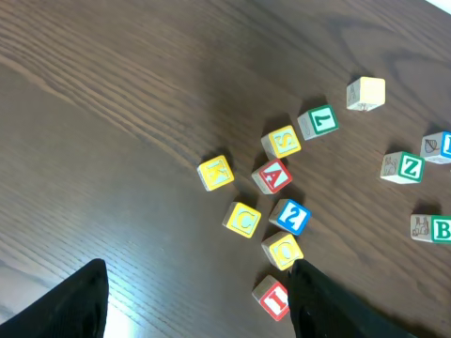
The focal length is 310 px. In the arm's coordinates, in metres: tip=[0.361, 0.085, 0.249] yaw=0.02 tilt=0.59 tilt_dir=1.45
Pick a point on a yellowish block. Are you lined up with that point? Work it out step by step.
Yellowish block: pixel (365, 90)
Spot straight below the gripper: (172, 226)
Gap right in the image ≈ 0.219 m
Gap up in the image ≈ 0.159 m
Image right, in the arm's axes = (cos(yaw), sin(yaw)) = (cos(0.02), sin(0.02)) = (1.000, 0.020)
Image up, in the arm's axes = (-sin(yaw), cos(yaw)) = (-0.020, 1.000)
Move = gap right · image right + gap up · image up = 0.219 · (1.000, 0.020) + 0.159 · (-0.020, 1.000) = (0.216, 0.163) m
Target = tip + move = (0.361, 0.085) + (0.216, 0.163) = (0.577, 0.248) m
Distance to move = √(0.216² + 0.163²) = 0.271 m
Lined up (within 0.02 m)? 0.271 ≥ 0.02, so no
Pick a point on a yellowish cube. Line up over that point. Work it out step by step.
Yellowish cube: pixel (215, 173)
Spot straight below the gripper: (172, 226)
Gap right in the image ≈ 0.044 m
Gap up in the image ≈ 0.059 m
Image right, in the arm's axes = (cos(yaw), sin(yaw)) = (cos(0.02), sin(0.02)) = (1.000, 0.020)
Image up, in the arm's axes = (-sin(yaw), cos(yaw)) = (-0.020, 1.000)
Move = gap right · image right + gap up · image up = 0.044 · (1.000, 0.020) + 0.059 · (-0.020, 1.000) = (0.043, 0.060) m
Target = tip + move = (0.361, 0.085) + (0.043, 0.060) = (0.404, 0.145) m
Distance to move = √(0.043² + 0.060²) = 0.074 m
Already lined up (within 0.02 m)? 0.074 ≥ 0.02, so no
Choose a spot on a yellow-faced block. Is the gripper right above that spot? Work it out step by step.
Yellow-faced block: pixel (280, 141)
Spot straight below the gripper: (172, 226)
Gap right in the image ≈ 0.116 m
Gap up in the image ≈ 0.096 m
Image right, in the arm's axes = (cos(yaw), sin(yaw)) = (cos(0.02), sin(0.02)) = (1.000, 0.020)
Image up, in the arm's axes = (-sin(yaw), cos(yaw)) = (-0.020, 1.000)
Move = gap right · image right + gap up · image up = 0.116 · (1.000, 0.020) + 0.096 · (-0.020, 1.000) = (0.114, 0.098) m
Target = tip + move = (0.361, 0.085) + (0.114, 0.098) = (0.475, 0.183) m
Distance to move = √(0.114² + 0.098²) = 0.150 m
Lined up (within 0.02 m)? 0.150 ≥ 0.02, so no
